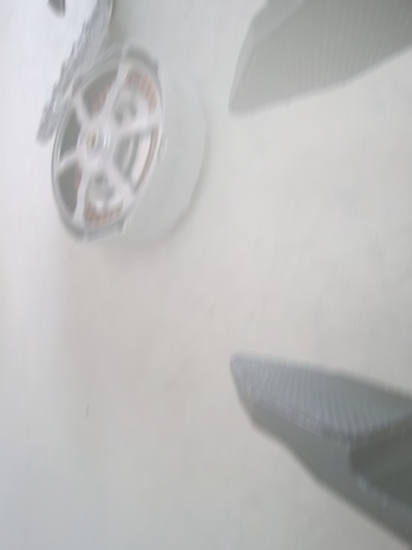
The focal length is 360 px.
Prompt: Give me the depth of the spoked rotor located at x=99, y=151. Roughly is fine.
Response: Around 14 cm.

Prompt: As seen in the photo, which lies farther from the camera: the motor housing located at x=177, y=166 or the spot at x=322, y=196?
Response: The motor housing located at x=177, y=166.

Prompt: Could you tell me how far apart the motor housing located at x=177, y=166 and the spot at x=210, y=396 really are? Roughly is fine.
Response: Roughly 8 cm.

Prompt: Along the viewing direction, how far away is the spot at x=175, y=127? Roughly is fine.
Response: It's about 12 cm away.

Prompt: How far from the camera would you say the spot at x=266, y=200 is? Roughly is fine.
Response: Roughly 12 cm from the viewpoint.

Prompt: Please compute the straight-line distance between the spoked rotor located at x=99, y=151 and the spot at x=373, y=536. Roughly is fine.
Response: I get 15 cm.

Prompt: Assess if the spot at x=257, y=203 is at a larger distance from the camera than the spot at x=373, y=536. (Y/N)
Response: Y

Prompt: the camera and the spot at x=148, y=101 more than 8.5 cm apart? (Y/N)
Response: Y

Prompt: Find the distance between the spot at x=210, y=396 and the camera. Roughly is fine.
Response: 13 cm or so.

